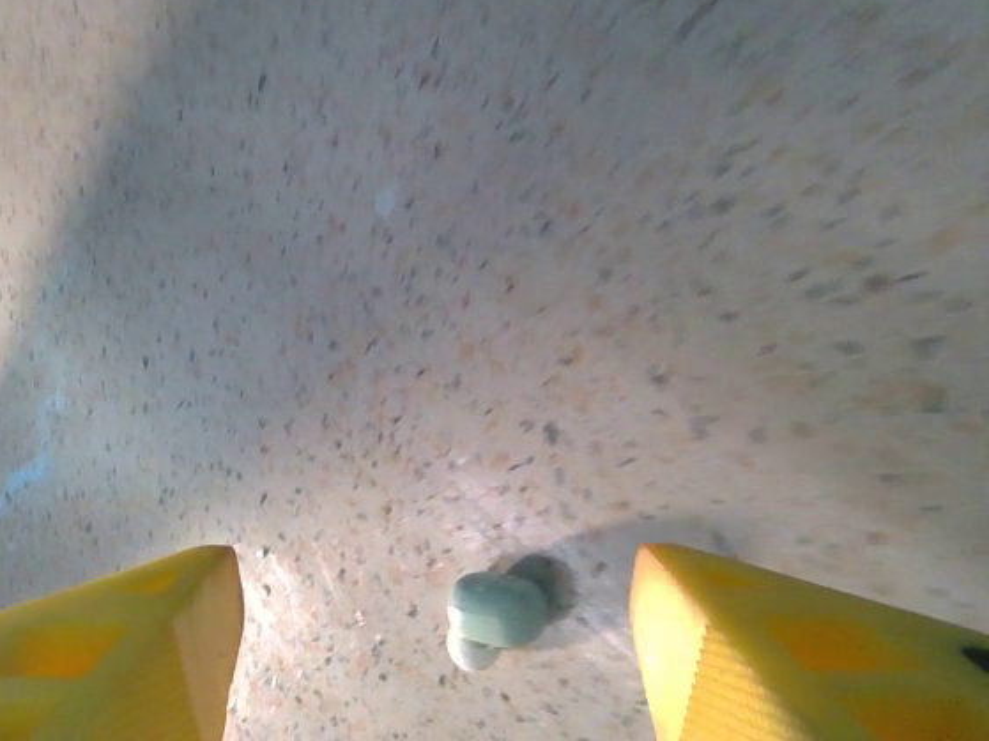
Operator: What's the spacing between the jaw tips and the loose earbud at (490, 618)?
Robot: 61 mm.
